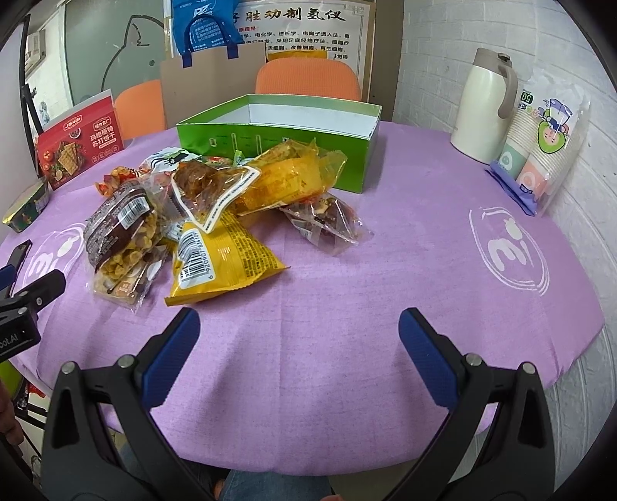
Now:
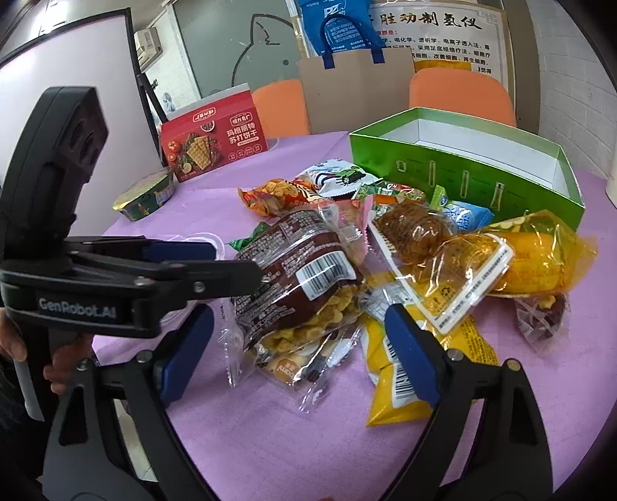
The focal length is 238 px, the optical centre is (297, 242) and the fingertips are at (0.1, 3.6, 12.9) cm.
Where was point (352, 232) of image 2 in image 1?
[157, 188]
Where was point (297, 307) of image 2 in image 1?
[119, 236]
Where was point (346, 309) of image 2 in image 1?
[153, 237]
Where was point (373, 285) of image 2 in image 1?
[173, 220]
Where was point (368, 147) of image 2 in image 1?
[193, 132]
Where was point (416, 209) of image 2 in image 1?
[195, 163]
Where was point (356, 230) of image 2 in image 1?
[160, 186]
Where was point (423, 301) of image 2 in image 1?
[196, 217]
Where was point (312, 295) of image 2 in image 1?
[126, 226]
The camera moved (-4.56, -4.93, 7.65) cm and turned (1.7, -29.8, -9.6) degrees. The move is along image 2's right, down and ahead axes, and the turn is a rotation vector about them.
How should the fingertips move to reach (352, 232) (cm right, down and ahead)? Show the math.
Same point in image 1: (157, 188)
Lens distortion: too large to triangulate
Estimated depth ≈ 16.3 cm
Right of the camera = (x − centre x) × depth ÷ focal length = (352 − 297) × 16.3 ÷ 238 = 3.8 cm
Down from the camera = (y − centre y) × depth ÷ focal length = (232 − 242) × 16.3 ÷ 238 = -0.7 cm
Offset = (right, down, depth) − fingertips = (3.8, -0.7, 16.3) − (0.1, 3.6, 12.9) = (3.7, -4.3, 3.4) cm
Between the fingers? no
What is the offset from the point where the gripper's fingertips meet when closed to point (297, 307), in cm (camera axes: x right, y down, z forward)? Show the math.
Same point in image 1: (119, 236)
Lens distortion: too large to triangulate
Estimated depth ≈ 11.9 cm
Right of the camera = (x − centre x) × depth ÷ focal length = (297 − 297) × 11.9 ÷ 238 = 0.0 cm
Down from the camera = (y − centre y) × depth ÷ focal length = (307 − 242) × 11.9 ÷ 238 = 3.2 cm
Offset = (right, down, depth) − fingertips = (0.0, 3.2, 11.9) − (0.1, 3.6, 12.9) = (-0.1, -0.4, -1.0) cm
Between the fingers? yes
